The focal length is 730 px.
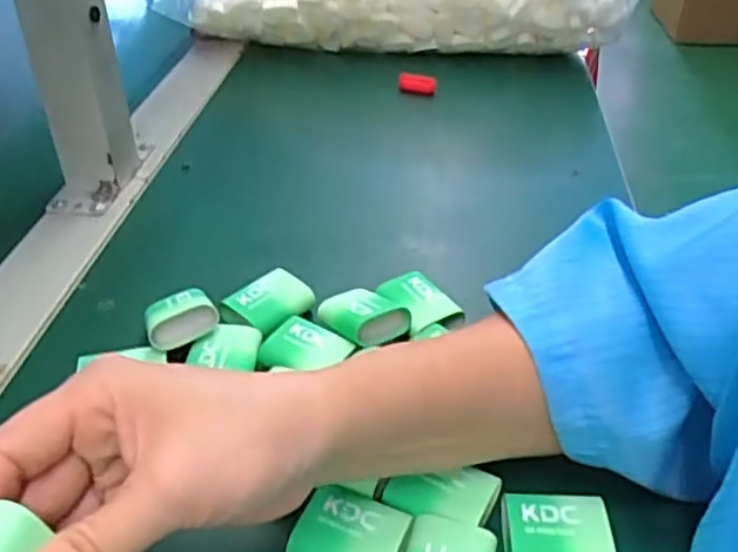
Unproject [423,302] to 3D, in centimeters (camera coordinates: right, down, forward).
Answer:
(3.0, 1.4, 40.2)

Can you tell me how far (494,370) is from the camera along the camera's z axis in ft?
0.959

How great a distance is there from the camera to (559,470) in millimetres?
325

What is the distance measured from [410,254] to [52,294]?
8.33 inches

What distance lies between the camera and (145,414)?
0.244 meters

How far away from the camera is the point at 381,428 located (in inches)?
10.69

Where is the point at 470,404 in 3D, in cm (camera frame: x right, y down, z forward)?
(4.0, 5.0, 28.6)

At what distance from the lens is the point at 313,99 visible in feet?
2.037

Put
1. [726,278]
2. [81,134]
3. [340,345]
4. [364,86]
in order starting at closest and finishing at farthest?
[726,278] → [340,345] → [81,134] → [364,86]

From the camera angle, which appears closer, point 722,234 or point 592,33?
point 722,234

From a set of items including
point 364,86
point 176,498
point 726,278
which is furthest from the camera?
point 364,86

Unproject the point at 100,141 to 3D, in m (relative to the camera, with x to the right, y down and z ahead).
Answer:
(-0.179, -0.090, 0.487)

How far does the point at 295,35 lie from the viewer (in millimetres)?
686

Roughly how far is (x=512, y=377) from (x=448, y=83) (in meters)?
0.423

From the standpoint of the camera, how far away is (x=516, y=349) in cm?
29.8

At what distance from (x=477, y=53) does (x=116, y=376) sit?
1.846 feet

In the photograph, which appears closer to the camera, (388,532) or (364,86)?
(388,532)

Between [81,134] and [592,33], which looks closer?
[81,134]

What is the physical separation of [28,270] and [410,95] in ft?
1.156

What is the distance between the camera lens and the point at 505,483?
1.050 feet

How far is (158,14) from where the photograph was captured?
0.680 metres

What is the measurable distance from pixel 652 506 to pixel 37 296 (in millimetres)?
341

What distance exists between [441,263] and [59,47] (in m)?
0.272
